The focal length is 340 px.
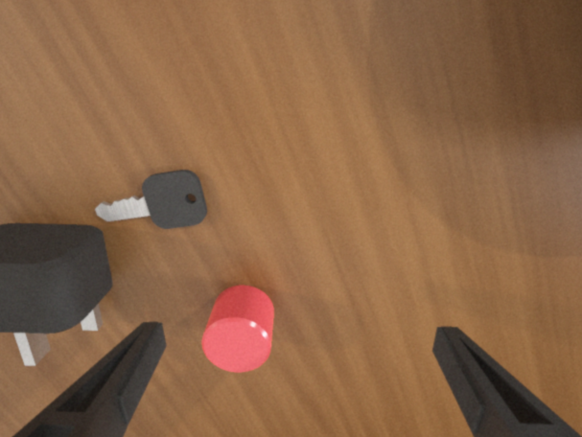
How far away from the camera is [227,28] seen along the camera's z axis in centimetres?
10.4

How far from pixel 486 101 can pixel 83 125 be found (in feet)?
0.452

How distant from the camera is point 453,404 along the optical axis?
164 millimetres

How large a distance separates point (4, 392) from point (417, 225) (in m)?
0.210

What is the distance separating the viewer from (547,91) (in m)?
0.111

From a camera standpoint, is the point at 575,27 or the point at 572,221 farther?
the point at 572,221

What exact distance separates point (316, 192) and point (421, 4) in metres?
0.067

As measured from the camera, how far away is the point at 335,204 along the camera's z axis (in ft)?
0.414

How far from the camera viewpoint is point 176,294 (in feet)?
0.465

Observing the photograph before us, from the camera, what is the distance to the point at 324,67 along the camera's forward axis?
109 millimetres

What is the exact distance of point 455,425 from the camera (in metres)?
0.169

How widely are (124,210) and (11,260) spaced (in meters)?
0.036

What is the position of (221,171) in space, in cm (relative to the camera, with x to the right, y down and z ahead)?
(-2.5, -1.7, 12.2)

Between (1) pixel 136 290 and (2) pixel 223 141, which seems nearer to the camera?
(2) pixel 223 141

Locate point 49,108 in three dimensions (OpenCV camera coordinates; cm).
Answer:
(-8.3, -3.8, 11.4)

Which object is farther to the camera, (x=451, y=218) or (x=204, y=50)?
(x=451, y=218)

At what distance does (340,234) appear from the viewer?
0.131 metres
